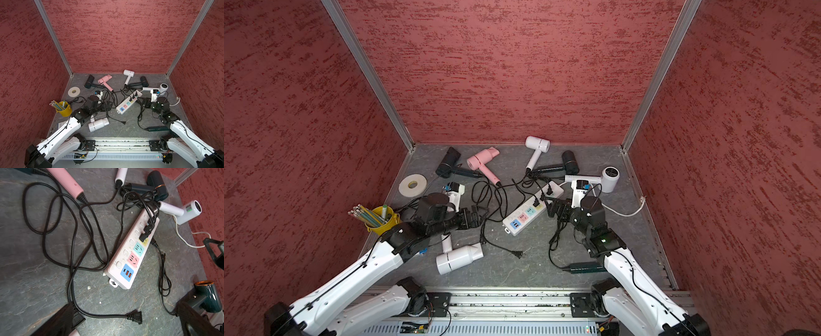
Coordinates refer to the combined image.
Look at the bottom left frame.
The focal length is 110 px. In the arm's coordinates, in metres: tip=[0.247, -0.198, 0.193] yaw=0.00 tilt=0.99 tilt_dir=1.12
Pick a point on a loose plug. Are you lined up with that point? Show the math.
Loose plug: at (136, 316)
Going straight down, the gripper lands at: (79, 299)
Offset right in the picture ≈ 0.147 m
Offset up in the picture ≈ -0.042 m
Picture right, in the arm's axes = (cos(yaw), sin(yaw)) = (cos(0.00), sin(0.00)) = (1.000, 0.000)
Picture up, in the arm's axes = (-sin(yaw), cos(yaw)) = (0.000, 1.000)
Move = offset right × picture right + offset up × picture up = 0.147 × (1.000, 0.000) + (-0.042) × (0.000, 1.000) = (0.147, -0.042) m
Target = tip + move = (0.247, -0.198) + (0.147, -0.042) = (0.394, -0.240) m
Distance to move = √(0.147² + (-0.042)²) = 0.153 m
Lined up (within 0.02 m)? 0.153 ≥ 0.02, so no
